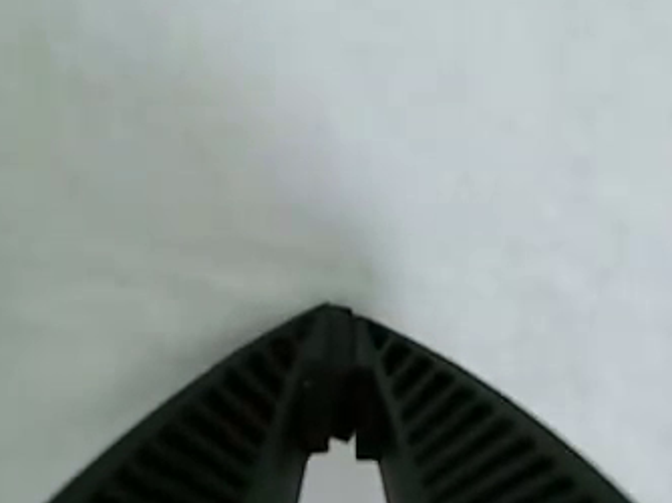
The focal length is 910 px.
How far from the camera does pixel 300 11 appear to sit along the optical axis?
0.113 metres

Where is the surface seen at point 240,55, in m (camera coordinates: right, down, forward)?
(-0.012, -0.025, 0.116)

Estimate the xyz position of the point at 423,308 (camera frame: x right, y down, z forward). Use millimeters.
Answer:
(12, 8, 126)

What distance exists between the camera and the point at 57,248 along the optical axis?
0.414 ft

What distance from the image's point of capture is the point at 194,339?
12.9 cm

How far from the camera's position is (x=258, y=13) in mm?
113

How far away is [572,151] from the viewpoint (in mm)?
117

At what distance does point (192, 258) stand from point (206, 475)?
0.119 ft

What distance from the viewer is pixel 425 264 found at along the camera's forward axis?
124 mm

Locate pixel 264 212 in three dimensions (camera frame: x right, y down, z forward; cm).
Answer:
(-1.0, -0.5, 12.3)

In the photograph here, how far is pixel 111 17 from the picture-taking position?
0.115 metres

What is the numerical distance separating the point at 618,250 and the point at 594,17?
32mm

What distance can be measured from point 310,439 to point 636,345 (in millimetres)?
47

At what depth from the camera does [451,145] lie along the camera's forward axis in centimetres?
11.8

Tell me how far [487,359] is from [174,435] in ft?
0.153

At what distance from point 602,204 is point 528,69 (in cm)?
2.1

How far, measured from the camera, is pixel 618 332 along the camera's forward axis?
125mm

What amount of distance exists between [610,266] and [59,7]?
79mm
